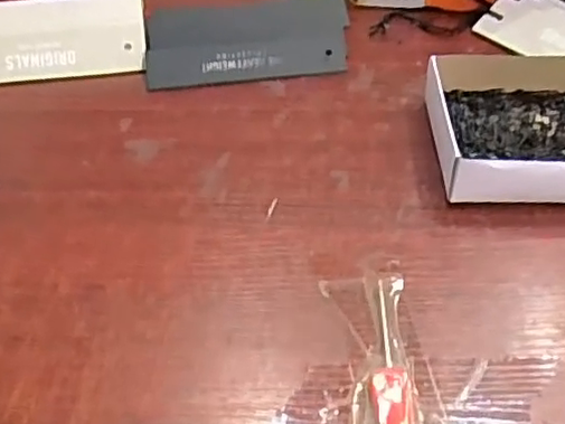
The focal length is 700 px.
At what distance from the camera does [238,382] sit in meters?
0.274

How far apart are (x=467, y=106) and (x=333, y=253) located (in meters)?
0.134

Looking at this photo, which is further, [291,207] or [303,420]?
[291,207]

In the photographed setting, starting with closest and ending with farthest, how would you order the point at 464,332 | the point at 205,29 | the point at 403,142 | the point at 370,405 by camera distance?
the point at 370,405
the point at 464,332
the point at 403,142
the point at 205,29

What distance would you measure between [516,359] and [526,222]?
0.083 m

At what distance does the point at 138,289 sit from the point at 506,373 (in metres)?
0.160

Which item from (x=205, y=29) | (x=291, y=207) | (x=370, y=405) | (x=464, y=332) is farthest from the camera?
(x=205, y=29)

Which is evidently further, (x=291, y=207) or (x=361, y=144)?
(x=361, y=144)

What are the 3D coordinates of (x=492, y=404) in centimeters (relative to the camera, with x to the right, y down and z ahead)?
(8.0, 7.3, 26.5)

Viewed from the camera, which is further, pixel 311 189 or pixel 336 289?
pixel 311 189

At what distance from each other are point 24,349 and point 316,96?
223mm

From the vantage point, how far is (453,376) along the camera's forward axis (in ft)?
0.899

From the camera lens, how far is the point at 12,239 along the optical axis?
33.7 cm

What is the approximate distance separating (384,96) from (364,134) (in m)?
0.038

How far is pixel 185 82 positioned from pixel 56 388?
0.223 metres

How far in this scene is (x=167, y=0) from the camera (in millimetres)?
509

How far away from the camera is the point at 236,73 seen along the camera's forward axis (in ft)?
1.448

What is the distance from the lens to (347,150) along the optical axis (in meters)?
0.382

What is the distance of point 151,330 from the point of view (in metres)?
0.293

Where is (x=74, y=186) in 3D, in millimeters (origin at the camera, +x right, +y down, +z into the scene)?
(-109, -14, 365)

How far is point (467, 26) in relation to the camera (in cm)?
47.4

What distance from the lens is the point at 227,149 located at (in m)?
0.384

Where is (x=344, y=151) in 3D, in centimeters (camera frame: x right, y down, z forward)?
(3.4, -3.3, 38.1)
